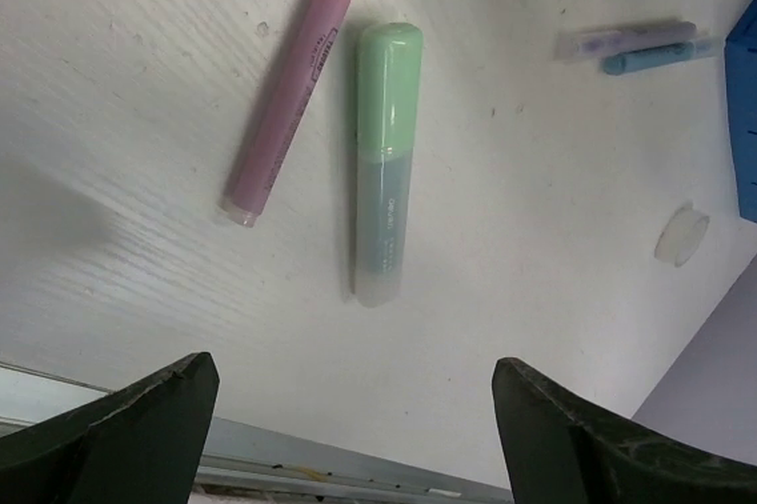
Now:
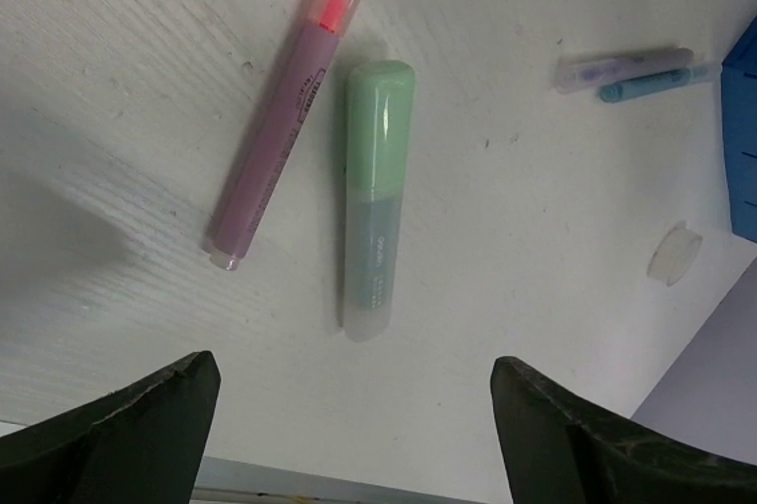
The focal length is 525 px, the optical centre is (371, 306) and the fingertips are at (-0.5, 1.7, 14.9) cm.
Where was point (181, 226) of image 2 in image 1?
[200, 183]
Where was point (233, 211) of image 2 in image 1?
[250, 168]
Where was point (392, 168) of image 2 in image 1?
[401, 130]
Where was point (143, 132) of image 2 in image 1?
[165, 88]
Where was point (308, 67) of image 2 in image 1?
[321, 26]
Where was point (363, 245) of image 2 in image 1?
[374, 207]
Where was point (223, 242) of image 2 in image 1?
[240, 198]
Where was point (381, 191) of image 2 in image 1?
[391, 152]
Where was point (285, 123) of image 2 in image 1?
[299, 81]
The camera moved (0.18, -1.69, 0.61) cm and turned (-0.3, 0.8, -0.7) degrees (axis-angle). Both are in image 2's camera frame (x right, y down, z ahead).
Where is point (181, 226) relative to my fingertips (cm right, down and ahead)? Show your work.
Match in image 1: (200, 183)
Lens distortion: small
With the camera's turn undone = (200, 183) rotated by (0.3, -0.8, 0.7) degrees = (193, 177)
Disparity in y = 177 − 226 = -49 px
Pixels from centre = 177 − 306 = -129 px
Depth = (focal length × move down − pixels from centre × move ahead) / disparity = (525 × (-1.69) − (-129) × 0.61) / (-49) = (-887.25 − (-78.69)) / (-49) = -808.56 / (-49) = 16.5 cm
Right of the camera = (x − centre x) × depth / focal length = (181 − 371) × 16.5 / 525 = -6.0 cm
Down from the camera = (y − centre y) × depth / focal length = (226 − 306) × 16.5 / 525 = -2.5 cm
From the fingertips = (right, down, depth) − fingertips = (-6.0, -2.5, 16.5) − (-0.5, 1.7, 14.9) = (-5.5, -4.2, 1.6) cm
Between the fingers? no
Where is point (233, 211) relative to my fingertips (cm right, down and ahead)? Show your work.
Match in image 1: (250, 168)
Lens distortion: small
With the camera's turn undone = (250, 168) rotated by (0.3, -0.8, 0.7) degrees = (244, 163)
Disparity in y = 163 − 211 = -48 px
Pixels from centre = 163 − 306 = -143 px
Depth = (focal length × move down − pixels from centre × move ahead) / disparity = (525 × (-1.69) − (-143) × 0.61) / (-48) = (-887.25 − (-87.23)) / (-48) = -800.02 / (-48) = 16.7 cm
Right of the camera = (x − centre x) × depth / focal length = (233 − 371) × 16.7 / 525 = -4.4 cm
Down from the camera = (y − centre y) × depth / focal length = (211 − 306) × 16.7 / 525 = -3.0 cm
From the fingertips = (right, down, depth) − fingertips = (-4.4, -3.0, 16.7) − (-0.5, 1.7, 14.9) = (-3.9, -4.7, 1.8) cm
Between the fingers? no
